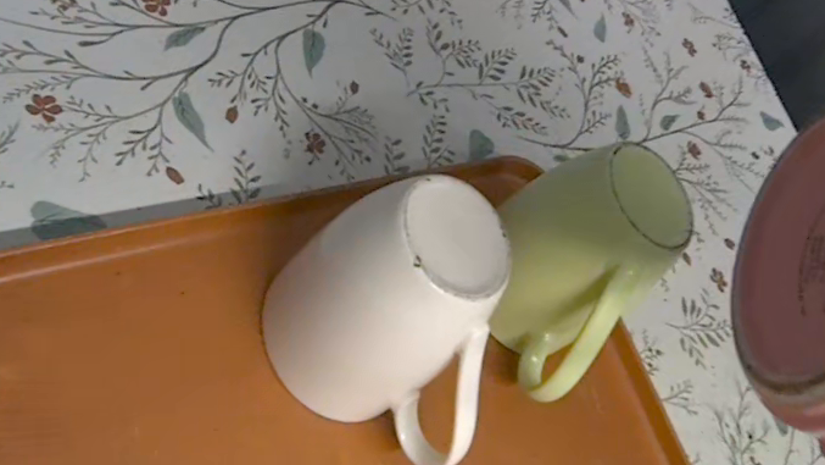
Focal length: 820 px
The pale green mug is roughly 0.083 m across.
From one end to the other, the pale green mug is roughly 0.121 m.
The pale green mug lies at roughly 0.387 m from the camera.
